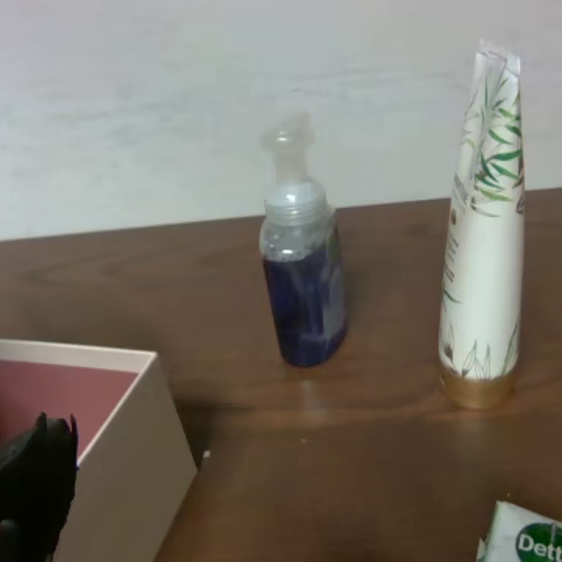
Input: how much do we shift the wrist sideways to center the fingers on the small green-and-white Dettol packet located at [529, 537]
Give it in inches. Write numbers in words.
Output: Right four inches.
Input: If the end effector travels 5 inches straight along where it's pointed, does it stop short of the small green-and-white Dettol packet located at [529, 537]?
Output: No.
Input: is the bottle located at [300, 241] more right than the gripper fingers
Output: No.
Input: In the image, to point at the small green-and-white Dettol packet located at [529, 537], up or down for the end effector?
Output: Down.
